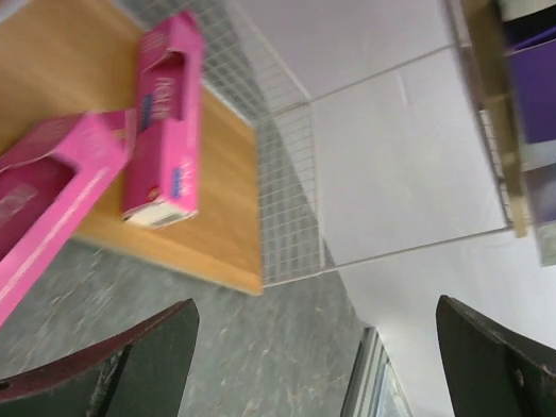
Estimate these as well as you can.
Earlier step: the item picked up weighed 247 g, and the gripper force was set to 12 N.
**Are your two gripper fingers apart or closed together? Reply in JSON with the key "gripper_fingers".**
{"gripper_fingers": "apart"}

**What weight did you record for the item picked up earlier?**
The item picked up earlier weighed 247 g.

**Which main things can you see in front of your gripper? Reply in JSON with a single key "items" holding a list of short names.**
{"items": ["pink boxes", "wooden shelf", "white wire mesh", "white tiles", "grey surface"]}

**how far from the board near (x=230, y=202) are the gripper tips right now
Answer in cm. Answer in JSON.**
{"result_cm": 26.8}

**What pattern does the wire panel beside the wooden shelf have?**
A grid of small squares

